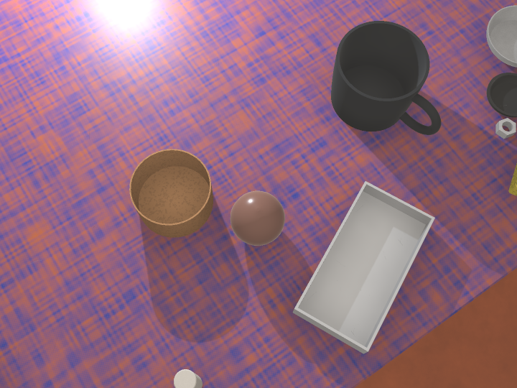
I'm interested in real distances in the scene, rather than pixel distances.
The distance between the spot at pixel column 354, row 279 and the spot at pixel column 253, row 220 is 13 centimetres.
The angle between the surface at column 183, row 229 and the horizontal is 90°.
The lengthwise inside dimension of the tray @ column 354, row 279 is 15 centimetres.
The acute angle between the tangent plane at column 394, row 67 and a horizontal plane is 85°.
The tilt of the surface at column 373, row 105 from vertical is 1°.
